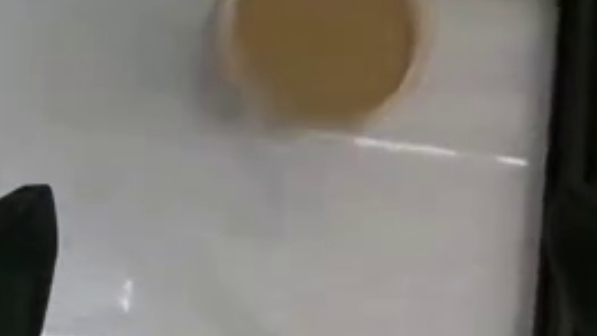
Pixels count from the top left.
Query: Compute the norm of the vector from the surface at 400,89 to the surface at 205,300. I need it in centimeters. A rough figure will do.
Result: About 15 centimeters apart.
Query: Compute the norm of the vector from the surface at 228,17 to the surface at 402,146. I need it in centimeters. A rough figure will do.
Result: About 15 centimeters apart.
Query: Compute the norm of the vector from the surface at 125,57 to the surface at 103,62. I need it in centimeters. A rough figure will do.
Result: About 1 centimeter apart.
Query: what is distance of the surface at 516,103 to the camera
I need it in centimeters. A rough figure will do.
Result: Looks like 34 centimeters.
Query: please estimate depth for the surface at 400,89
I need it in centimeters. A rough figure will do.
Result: I'd say 20 centimeters.
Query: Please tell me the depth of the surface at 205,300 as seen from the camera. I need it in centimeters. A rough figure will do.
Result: About 31 centimeters.
